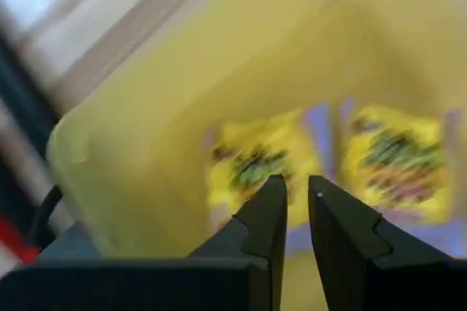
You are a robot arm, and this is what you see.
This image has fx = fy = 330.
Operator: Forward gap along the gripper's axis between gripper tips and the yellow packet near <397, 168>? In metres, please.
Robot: 0.059 meters
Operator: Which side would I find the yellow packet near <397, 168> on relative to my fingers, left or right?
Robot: right
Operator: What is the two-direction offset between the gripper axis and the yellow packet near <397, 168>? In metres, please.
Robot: 0.058 meters right; 0.022 meters down
